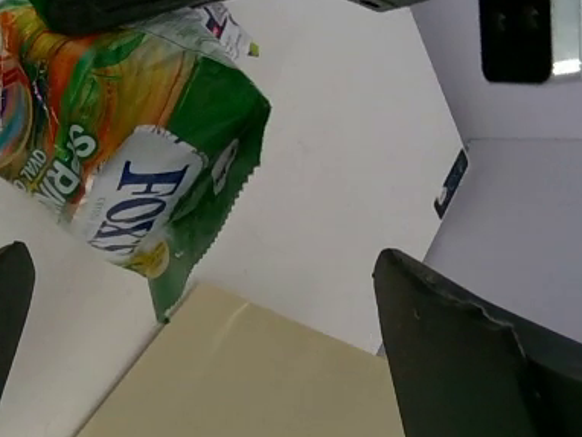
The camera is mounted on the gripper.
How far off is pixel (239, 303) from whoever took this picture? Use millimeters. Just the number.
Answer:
457
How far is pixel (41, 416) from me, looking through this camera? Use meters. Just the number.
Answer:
0.408
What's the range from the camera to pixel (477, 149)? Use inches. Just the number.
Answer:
35.8
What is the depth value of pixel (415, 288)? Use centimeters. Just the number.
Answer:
12.3
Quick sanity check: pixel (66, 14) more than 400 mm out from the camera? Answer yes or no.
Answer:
no
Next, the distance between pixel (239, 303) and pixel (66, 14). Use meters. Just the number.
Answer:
0.309
